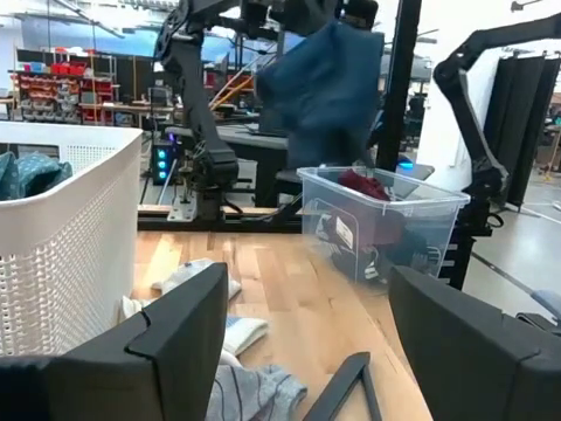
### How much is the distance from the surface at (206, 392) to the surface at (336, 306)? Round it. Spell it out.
Forty-one centimetres

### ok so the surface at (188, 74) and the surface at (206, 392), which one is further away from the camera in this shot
The surface at (188, 74)

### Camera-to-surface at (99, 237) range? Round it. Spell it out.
Thirty centimetres

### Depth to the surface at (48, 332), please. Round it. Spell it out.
Twenty-one centimetres

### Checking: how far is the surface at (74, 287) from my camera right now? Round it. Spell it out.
Twenty-five centimetres

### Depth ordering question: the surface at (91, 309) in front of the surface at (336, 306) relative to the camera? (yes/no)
Yes

